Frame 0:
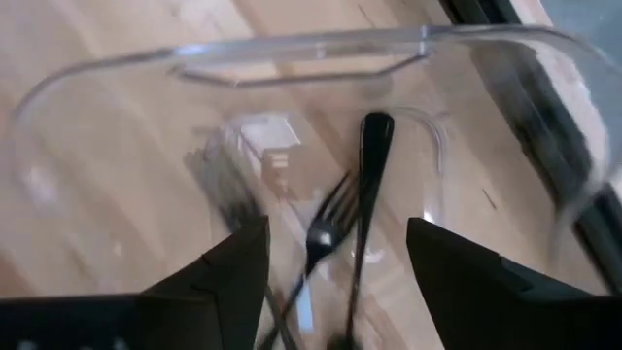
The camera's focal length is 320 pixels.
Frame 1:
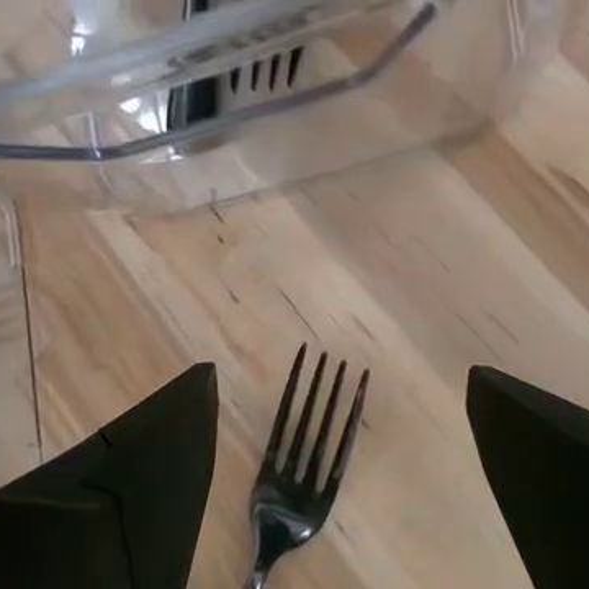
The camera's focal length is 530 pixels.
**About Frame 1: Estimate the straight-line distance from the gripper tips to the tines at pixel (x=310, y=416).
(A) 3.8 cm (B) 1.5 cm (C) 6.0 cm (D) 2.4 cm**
(C) 6.0 cm

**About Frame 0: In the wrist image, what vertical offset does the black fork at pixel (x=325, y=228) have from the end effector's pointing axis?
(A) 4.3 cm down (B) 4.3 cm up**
(A) 4.3 cm down

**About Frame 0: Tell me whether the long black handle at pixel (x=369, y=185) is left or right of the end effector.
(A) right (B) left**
(A) right

